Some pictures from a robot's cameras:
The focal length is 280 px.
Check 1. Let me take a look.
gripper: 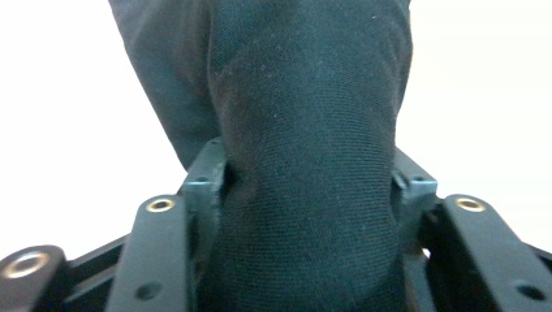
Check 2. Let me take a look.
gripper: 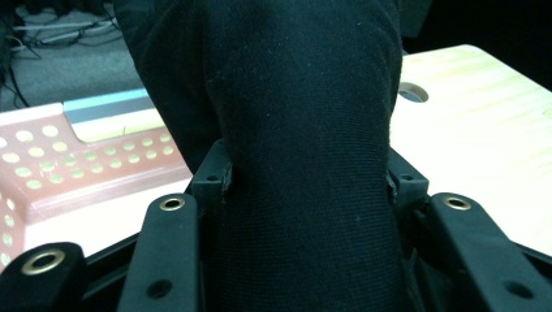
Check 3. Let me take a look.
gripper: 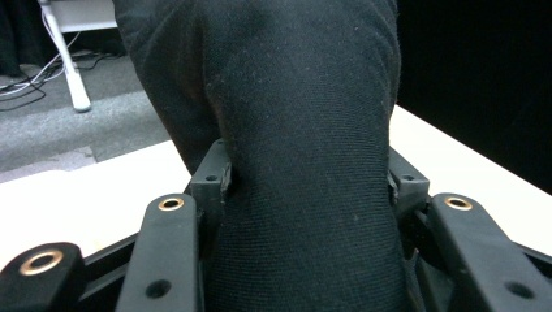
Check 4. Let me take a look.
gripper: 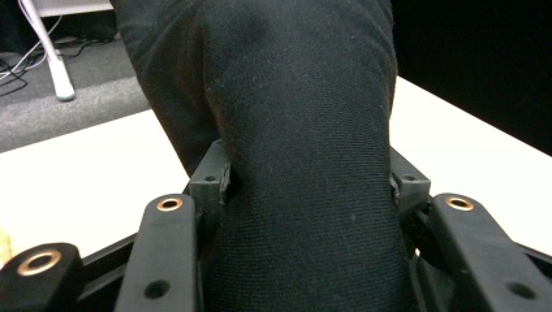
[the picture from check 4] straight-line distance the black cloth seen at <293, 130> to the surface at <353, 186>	21 mm
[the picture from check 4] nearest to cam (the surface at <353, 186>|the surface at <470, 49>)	the surface at <353, 186>
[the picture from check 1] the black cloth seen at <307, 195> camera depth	69 mm
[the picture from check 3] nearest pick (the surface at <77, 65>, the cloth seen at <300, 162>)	the cloth seen at <300, 162>
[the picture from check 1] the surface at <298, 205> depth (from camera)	69 mm
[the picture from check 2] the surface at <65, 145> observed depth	215 mm
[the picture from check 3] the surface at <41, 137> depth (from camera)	1253 mm
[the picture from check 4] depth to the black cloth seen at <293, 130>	74 mm
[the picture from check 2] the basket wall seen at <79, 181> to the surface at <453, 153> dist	398 mm
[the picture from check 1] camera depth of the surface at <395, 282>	69 mm
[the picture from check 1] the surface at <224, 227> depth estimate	75 mm
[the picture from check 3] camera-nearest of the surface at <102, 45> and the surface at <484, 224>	the surface at <484, 224>
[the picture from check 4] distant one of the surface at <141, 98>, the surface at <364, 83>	the surface at <141, 98>
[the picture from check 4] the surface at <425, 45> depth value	940 mm
